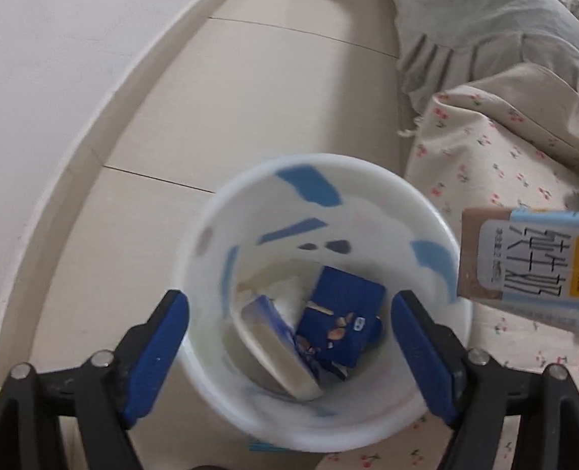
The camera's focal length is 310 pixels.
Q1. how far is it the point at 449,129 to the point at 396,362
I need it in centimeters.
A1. around 21.3 cm

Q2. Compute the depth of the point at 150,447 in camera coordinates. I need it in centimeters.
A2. around 34.9 cm

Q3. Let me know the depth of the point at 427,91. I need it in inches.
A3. around 17.5 in

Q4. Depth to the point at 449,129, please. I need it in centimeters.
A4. around 25.3 cm

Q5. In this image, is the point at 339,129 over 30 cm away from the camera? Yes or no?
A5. yes

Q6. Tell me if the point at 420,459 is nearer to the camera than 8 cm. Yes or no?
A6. no

